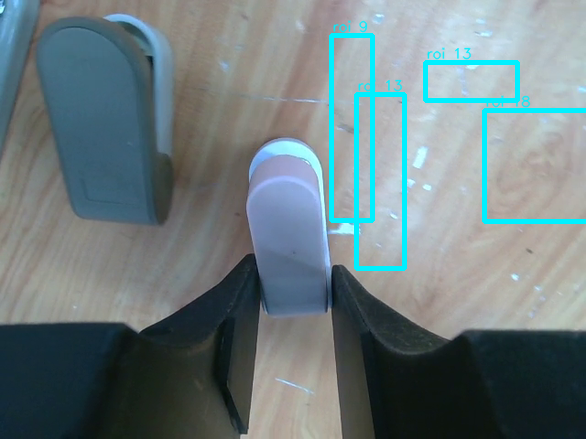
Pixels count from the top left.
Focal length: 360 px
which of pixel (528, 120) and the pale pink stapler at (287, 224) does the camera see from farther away pixel (528, 120)
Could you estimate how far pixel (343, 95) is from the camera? Estimated at 13.4 centimeters.
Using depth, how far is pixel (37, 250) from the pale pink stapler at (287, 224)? Estimated: 12.2 centimeters.
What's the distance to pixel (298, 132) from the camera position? It's about 13.9 centimeters away.
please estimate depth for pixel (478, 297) About 17.3 centimeters from the camera.
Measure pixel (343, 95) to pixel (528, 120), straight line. My estimate is 7.5 centimeters.
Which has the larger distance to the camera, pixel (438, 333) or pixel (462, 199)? Looks like pixel (438, 333).
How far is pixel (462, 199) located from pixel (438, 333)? Around 7.2 centimeters, point to point.
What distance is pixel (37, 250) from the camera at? I'd say 15.4 centimeters.
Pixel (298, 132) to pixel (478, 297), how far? It comes to 11.8 centimeters.
